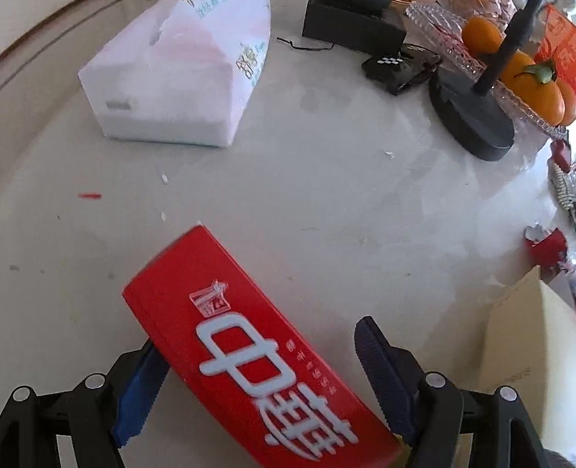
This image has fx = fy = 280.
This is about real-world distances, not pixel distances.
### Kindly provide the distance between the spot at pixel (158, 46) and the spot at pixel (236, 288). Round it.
around 0.12 m

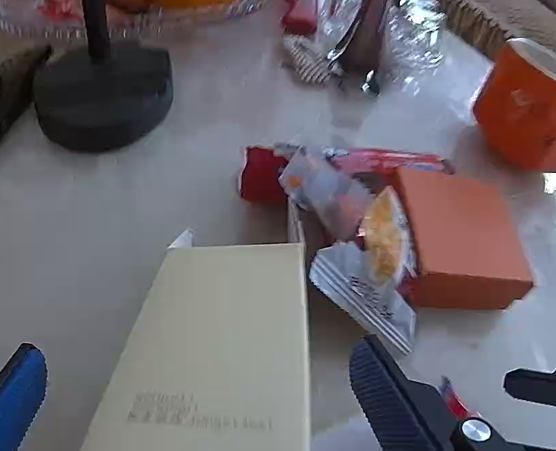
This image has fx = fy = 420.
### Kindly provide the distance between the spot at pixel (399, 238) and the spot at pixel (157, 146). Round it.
around 0.15 m

